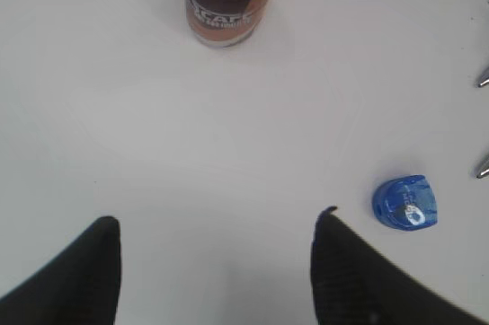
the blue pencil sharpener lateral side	right
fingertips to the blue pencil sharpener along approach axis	16.8 centimetres
